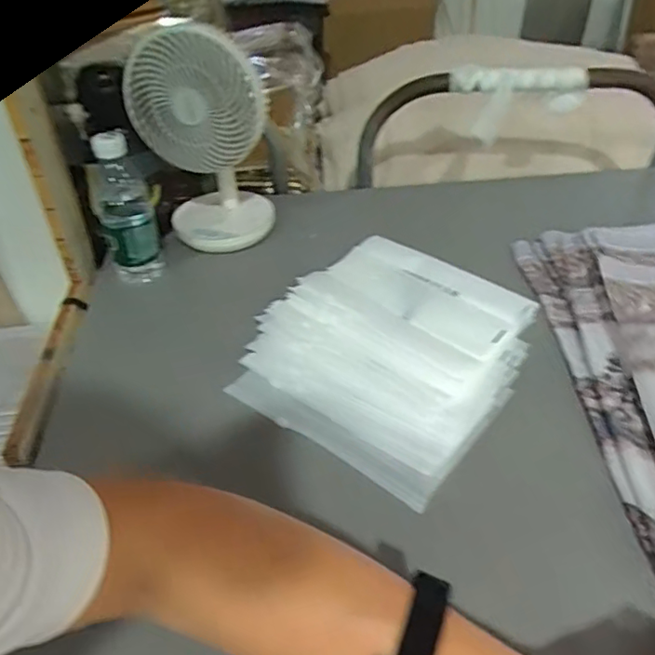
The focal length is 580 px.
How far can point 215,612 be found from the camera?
0.953ft

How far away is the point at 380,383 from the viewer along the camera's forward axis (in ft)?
1.850

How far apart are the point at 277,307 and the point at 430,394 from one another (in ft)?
0.642

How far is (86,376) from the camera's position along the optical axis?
24.28 inches

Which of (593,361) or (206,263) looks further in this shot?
(206,263)

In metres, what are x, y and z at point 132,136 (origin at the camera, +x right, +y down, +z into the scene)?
(-0.230, -0.226, 0.689)

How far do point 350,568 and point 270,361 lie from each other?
1.015 ft

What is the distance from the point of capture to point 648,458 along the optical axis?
48.4 centimetres

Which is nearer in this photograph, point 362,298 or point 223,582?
point 223,582

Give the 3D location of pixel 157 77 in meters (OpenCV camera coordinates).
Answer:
(-0.182, -0.268, 0.627)

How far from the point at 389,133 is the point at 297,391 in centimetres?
55.8

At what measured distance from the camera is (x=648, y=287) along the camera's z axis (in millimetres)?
615

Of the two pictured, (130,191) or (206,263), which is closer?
(130,191)

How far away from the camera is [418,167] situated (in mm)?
1066

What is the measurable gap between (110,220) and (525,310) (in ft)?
1.584

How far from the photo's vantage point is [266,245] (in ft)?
2.520

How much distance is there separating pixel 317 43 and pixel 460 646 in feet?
7.951

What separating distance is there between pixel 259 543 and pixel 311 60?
118.4 cm

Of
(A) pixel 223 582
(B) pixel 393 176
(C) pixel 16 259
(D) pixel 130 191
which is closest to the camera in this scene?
(A) pixel 223 582

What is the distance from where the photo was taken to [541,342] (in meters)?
0.608

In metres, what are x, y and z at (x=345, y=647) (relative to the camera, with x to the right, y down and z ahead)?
(0.009, 0.158, 0.289)

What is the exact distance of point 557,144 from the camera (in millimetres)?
1116

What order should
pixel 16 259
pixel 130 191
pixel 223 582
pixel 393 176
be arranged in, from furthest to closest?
pixel 393 176 → pixel 16 259 → pixel 130 191 → pixel 223 582
